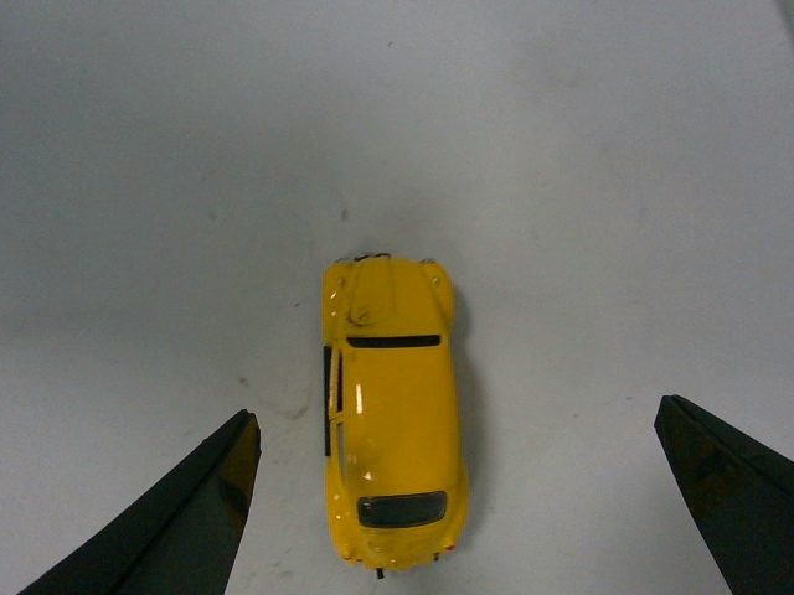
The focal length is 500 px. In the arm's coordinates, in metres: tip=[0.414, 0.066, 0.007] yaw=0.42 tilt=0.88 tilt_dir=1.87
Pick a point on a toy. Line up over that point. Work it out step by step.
Toy: pixel (391, 428)
Where the gripper would land: (400, 433)
Offset right in the picture ≈ -0.002 m
Offset up in the picture ≈ 0.002 m
Picture right, in the arm's axes = (cos(yaw), sin(yaw)) = (cos(0.42), sin(0.42)) = (0.913, 0.408)
Picture up, in the arm's axes = (-sin(yaw), cos(yaw)) = (-0.408, 0.913)
Move = offset right × picture right + offset up × picture up = -0.002 × (0.913, 0.408) + 0.002 × (-0.408, 0.913) = (-0.003, 0.001) m
New position = tip + move = (0.414, 0.066) + (-0.003, 0.001) = (0.411, 0.067) m
Distance to move = √((-0.003)² + 0.001²) = 0.003 m
Lined up to begin with (within 0.02 m)? 0.003 < 0.02, so yes
